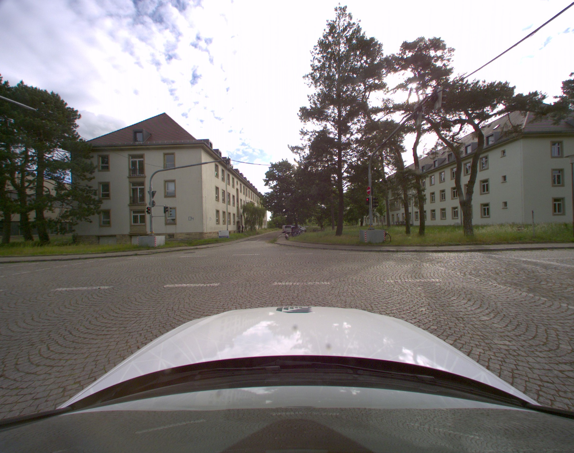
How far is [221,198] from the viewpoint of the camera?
3429cm

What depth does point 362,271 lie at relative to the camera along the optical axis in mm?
6895

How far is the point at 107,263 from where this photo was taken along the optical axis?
10325 millimetres

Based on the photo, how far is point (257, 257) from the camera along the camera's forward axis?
10541mm

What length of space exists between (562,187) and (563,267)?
32.3m

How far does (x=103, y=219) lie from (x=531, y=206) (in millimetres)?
54089

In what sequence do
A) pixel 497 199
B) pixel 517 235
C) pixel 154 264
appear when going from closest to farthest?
1. pixel 154 264
2. pixel 517 235
3. pixel 497 199

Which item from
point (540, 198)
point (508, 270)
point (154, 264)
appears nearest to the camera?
point (508, 270)

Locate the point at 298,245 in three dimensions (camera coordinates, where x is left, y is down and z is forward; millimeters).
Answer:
(-585, 1582, 16977)

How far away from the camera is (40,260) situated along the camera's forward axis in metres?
12.7

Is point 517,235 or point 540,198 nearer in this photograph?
point 517,235

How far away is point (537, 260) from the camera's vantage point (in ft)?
26.2

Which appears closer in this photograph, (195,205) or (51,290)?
(51,290)

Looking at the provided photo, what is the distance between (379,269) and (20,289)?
10544mm

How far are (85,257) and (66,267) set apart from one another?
507 cm

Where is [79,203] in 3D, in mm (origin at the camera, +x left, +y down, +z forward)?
(21775, -2251, 22117)

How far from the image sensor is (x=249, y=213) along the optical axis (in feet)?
149

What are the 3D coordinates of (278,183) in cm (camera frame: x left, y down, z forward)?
(227, -722, 3734)

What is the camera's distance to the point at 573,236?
539 inches

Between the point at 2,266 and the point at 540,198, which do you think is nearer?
the point at 2,266

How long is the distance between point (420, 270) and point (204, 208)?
2581 cm

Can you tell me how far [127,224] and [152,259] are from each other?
20902 millimetres

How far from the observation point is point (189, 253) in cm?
1356
